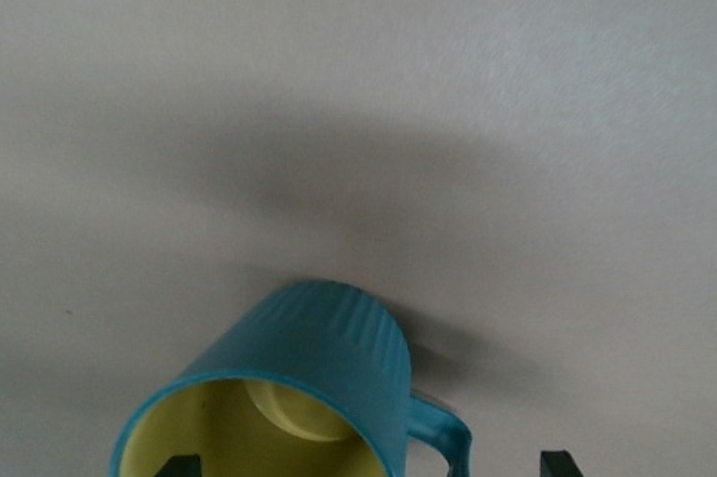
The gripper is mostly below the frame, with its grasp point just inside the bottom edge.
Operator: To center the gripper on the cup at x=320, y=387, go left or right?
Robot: Pretty sure it's left.
